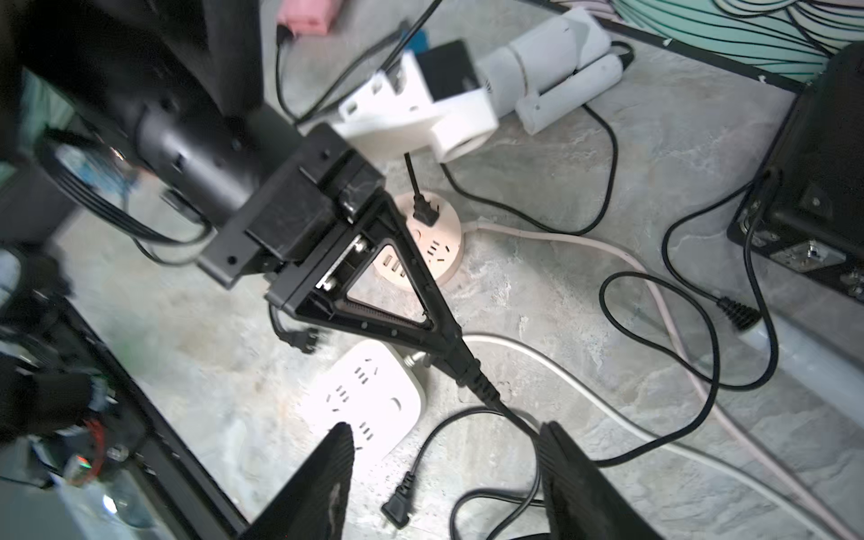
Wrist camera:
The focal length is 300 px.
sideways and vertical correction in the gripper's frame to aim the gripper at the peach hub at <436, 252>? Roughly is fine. Left 1 cm; down 5 cm
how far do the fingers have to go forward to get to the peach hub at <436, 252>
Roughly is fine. Around 24 cm
